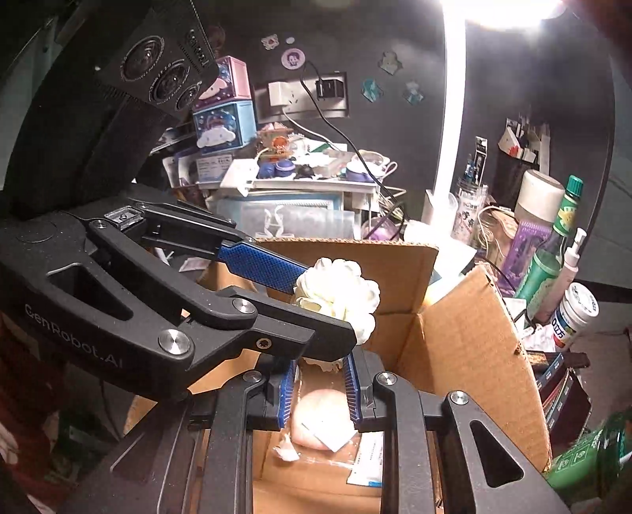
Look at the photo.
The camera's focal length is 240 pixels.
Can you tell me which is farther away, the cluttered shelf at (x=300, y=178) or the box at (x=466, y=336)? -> It's the cluttered shelf.
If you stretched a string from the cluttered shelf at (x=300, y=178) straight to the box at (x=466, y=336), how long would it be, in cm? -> Estimated: 31.3 cm.
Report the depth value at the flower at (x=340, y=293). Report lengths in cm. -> Close to 10.5 cm.
